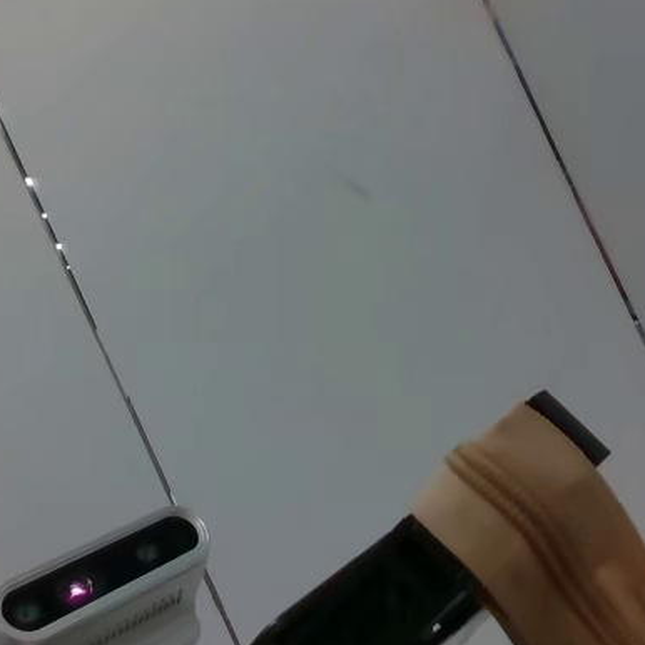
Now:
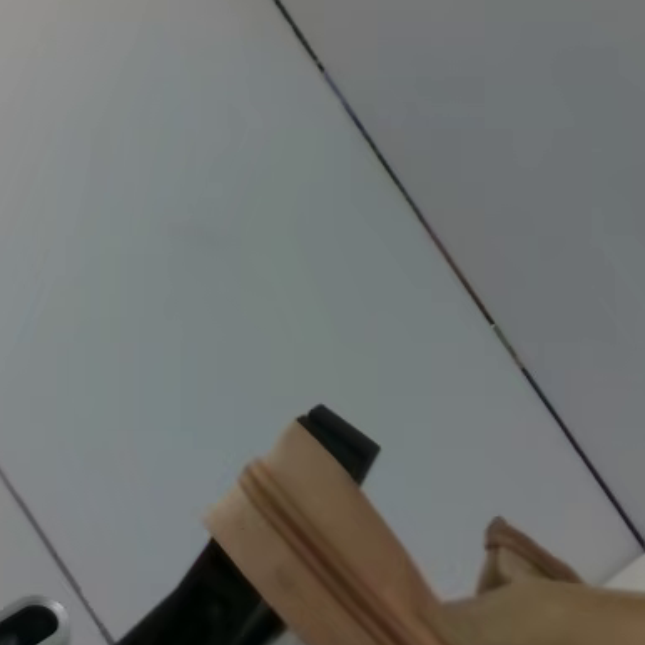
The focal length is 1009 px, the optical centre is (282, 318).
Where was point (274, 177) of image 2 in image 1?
[435, 130]
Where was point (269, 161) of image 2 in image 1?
[433, 112]
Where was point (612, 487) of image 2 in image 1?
out of view
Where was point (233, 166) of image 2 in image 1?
[395, 112]
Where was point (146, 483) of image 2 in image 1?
[259, 417]
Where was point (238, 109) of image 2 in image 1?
[409, 54]
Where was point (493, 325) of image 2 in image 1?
[638, 316]
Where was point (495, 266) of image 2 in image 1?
out of view
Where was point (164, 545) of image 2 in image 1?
[268, 480]
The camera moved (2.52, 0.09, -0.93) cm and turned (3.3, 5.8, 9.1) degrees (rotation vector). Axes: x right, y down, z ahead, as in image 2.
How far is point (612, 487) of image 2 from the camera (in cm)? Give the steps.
Same point in image 1: out of view, so can't triangulate
Depth by eye ≈ 85.3 cm
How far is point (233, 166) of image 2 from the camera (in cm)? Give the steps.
Same point in image 1: (395, 112)
Lens distortion: small
Without the rotation = (395, 112) rotated by (-3.3, -5.8, -9.1) degrees = (263, 166)
Shift in x = 263 − 233 = 30 px
Pixels from centre = 263 − 282 = -19 px
Depth = (focal length × move right − pixels from centre × move ahead) ÷ shift = (1009 × 2.52 − (-19) × (-0.93)) ÷ 30 = (2542.68 − 17.67) ÷ 30 = 2525.01 ÷ 30 = 84.2 cm
